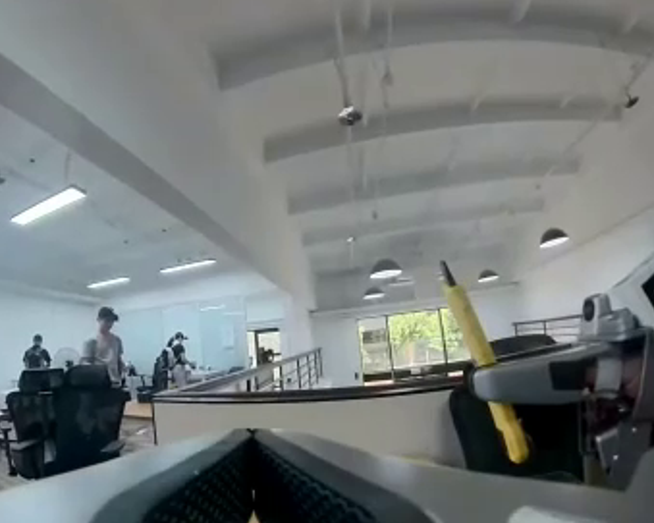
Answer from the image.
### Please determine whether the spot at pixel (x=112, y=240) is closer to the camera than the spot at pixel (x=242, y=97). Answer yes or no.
no

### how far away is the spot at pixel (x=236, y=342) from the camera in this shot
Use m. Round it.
about 5.6 m

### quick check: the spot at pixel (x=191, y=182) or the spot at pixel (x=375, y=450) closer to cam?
the spot at pixel (x=375, y=450)

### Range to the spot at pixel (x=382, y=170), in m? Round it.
about 5.1 m

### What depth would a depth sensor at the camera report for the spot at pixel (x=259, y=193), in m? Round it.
about 3.6 m

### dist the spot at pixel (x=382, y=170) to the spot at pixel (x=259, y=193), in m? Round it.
about 2.5 m

